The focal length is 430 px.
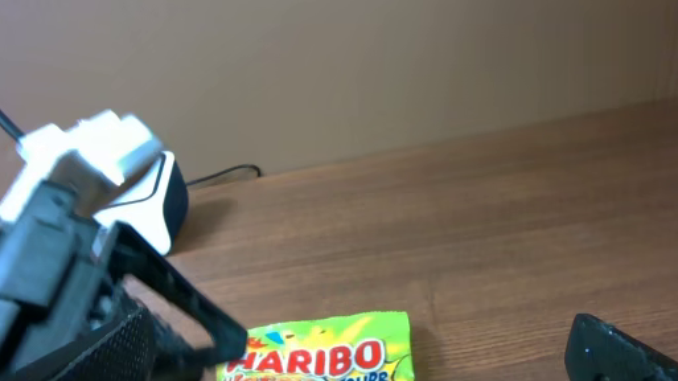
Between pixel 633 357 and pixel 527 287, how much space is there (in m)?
0.294

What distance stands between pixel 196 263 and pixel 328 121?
0.265 meters

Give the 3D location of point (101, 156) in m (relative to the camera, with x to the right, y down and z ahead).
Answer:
(-0.109, -0.016, 0.201)

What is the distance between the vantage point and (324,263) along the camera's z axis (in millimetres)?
428

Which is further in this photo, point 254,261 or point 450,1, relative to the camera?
point 450,1

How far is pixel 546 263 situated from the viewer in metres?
0.363

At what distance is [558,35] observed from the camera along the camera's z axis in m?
0.565

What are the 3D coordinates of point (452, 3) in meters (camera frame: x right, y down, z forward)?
(0.148, -0.244, 0.543)

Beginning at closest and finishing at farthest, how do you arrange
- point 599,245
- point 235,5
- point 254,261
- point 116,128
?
point 116,128
point 599,245
point 254,261
point 235,5

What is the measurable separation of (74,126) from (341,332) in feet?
1.655

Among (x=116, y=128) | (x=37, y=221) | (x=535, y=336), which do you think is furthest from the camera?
(x=535, y=336)

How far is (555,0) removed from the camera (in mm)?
545

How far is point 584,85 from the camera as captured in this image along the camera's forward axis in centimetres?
59.9

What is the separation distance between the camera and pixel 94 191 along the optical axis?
0.646 ft

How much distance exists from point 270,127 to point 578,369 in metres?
0.561

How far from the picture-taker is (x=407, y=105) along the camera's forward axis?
1.988ft

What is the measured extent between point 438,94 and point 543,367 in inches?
16.09

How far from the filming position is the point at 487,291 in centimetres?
35.0

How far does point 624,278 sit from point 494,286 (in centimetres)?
10.0

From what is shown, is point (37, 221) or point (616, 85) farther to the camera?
point (616, 85)

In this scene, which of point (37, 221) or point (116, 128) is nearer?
point (37, 221)

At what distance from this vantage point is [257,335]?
32.9 centimetres

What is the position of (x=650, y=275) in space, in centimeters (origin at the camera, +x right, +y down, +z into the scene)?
(24.7, 6.8, 32.6)
